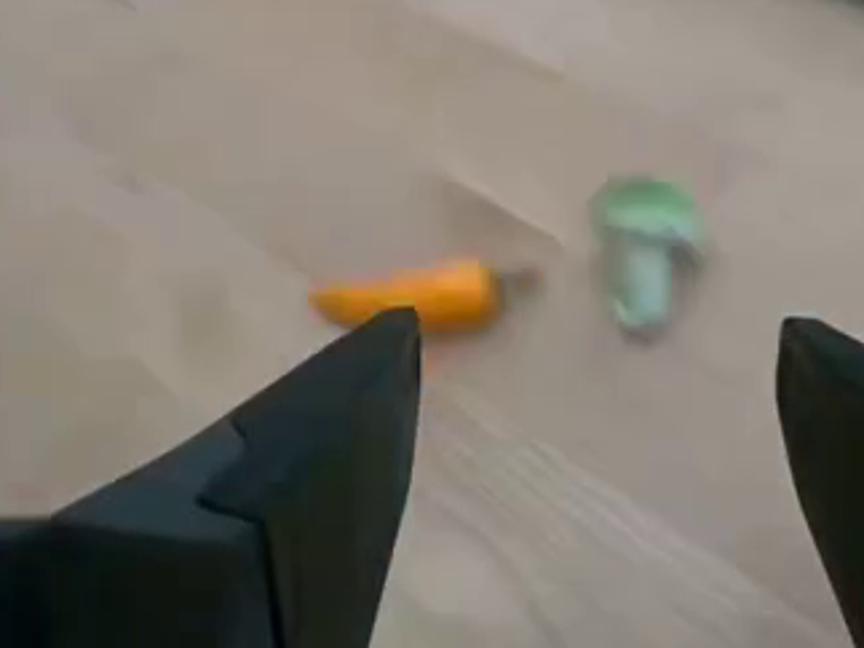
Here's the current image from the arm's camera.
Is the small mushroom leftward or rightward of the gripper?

The answer is right.

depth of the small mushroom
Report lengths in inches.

Estimated at 9.4 in.

